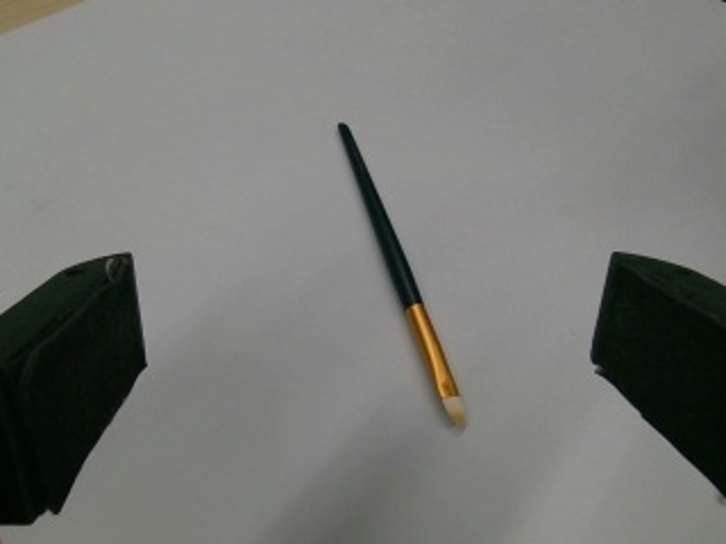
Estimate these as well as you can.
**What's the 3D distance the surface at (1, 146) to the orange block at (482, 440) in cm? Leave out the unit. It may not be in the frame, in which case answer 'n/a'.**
n/a

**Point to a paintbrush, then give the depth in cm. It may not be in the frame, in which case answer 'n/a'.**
(400, 266), 19 cm

